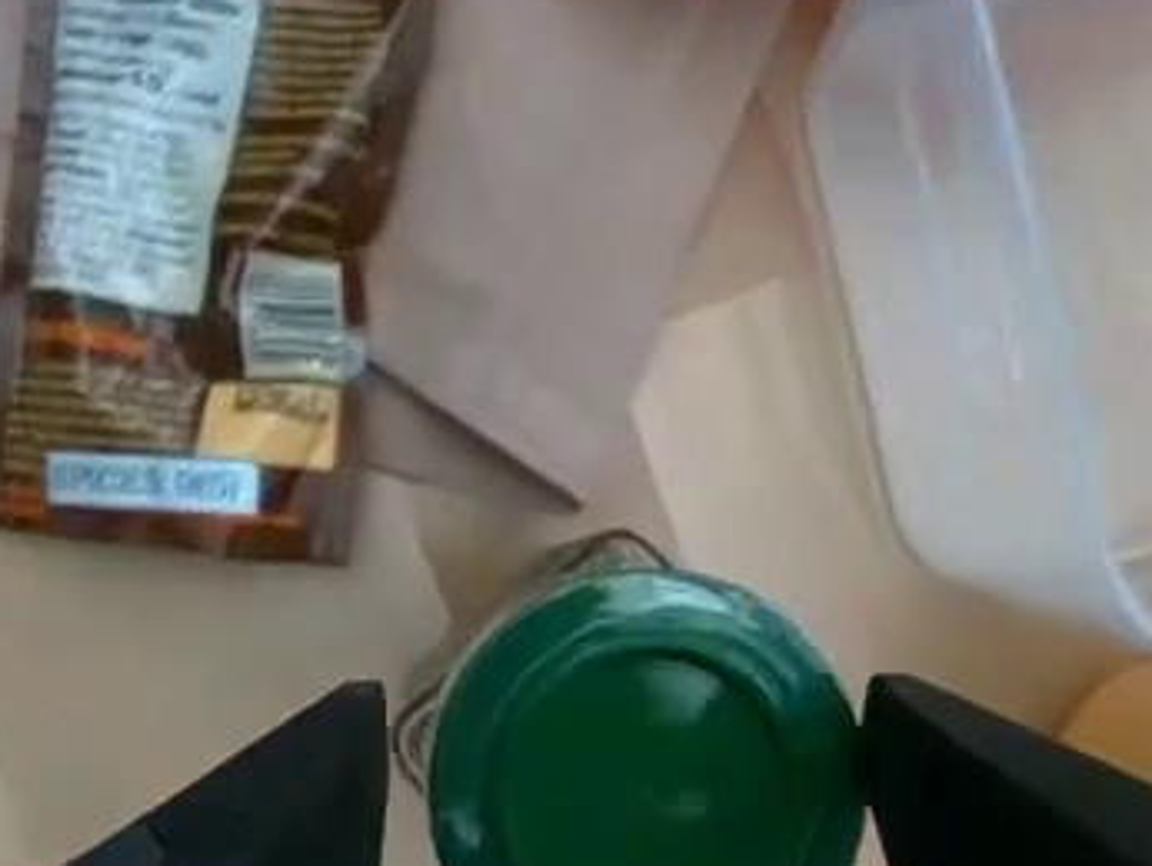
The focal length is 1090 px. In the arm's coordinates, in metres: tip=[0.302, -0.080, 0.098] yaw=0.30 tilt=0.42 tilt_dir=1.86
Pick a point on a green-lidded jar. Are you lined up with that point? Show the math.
Green-lidded jar: at (627, 734)
Spot straight below the gripper: (620, 737)
Gap right in the image ~ 0.001 m
Gap up in the image ~ 0.001 m
Image right, in the arm's axes = (cos(yaw), sin(yaw)) = (cos(0.30), sin(0.30)) = (0.955, 0.296)
Image up, in the arm's axes = (-sin(yaw), cos(yaw)) = (-0.296, 0.955)
Move = gap right * image right + gap up * image up = 0.001 * (0.955, 0.296) + 0.001 * (-0.296, 0.955) = (0.001, 0.001) m
Goal = tip + move = (0.302, -0.080) + (0.001, 0.001) = (0.303, -0.079) m
Distance to move = sqrt(0.001**2 + 0.001**2) = 0.001 m
Lined up (within 0.02 m)? 0.001 < 0.02, so yes
